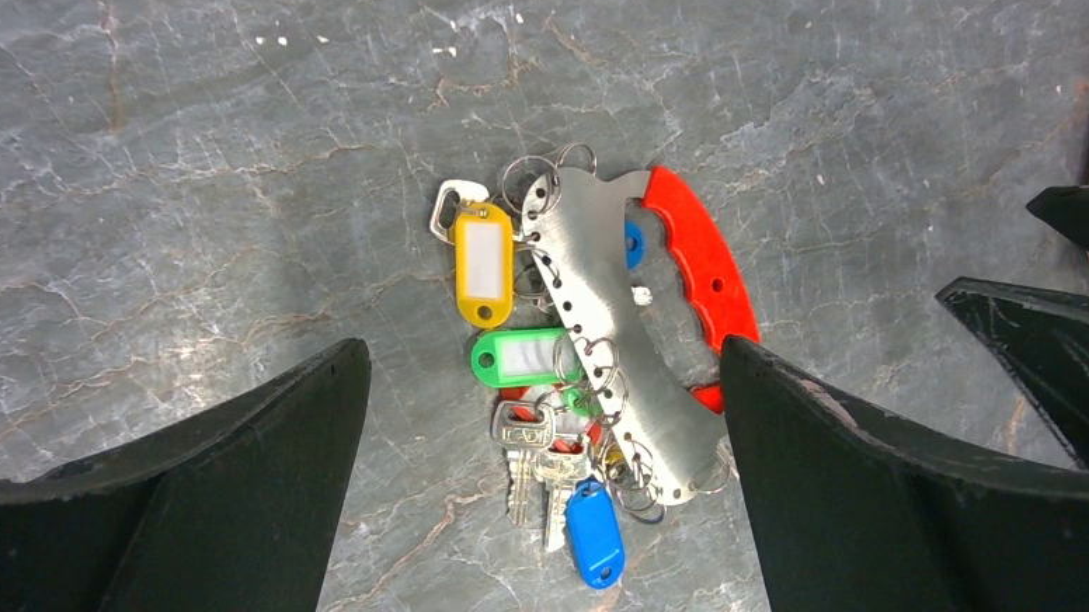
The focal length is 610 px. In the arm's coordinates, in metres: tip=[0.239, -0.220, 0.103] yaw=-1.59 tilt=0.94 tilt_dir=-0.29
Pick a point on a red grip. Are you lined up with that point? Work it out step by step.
Red grip: pixel (716, 292)
Spot straight below the gripper: (460, 326)
Error right in the picture ~ 0.113 m
Error up in the picture ~ 0.011 m
Picture right, in the arm's axes = (cos(yaw), sin(yaw)) = (cos(-1.59), sin(-1.59)) = (-0.019, -1.000)
Picture up, in the arm's axes = (-sin(yaw), cos(yaw)) = (1.000, -0.019)
Move = error right * picture right + error up * picture up = 0.113 * (-0.019, -1.000) + 0.011 * (1.000, -0.019) = (0.009, -0.113) m
New position = tip + move = (0.239, -0.220) + (0.009, -0.113) = (0.248, -0.333) m
Length of the move = sqrt(0.009**2 + (-0.113)**2) = 0.113 m
Lined up (within 0.02 m)? 0.113 >= 0.02, so no
